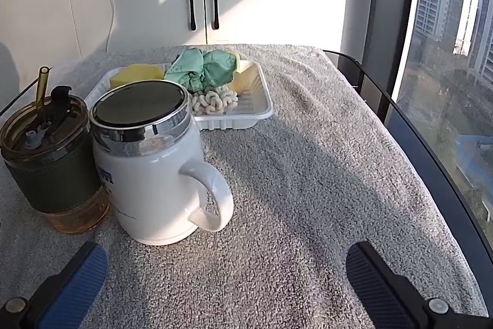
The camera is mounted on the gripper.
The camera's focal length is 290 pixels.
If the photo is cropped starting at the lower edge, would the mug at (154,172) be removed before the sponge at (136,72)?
yes
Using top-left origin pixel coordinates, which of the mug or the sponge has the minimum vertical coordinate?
the sponge
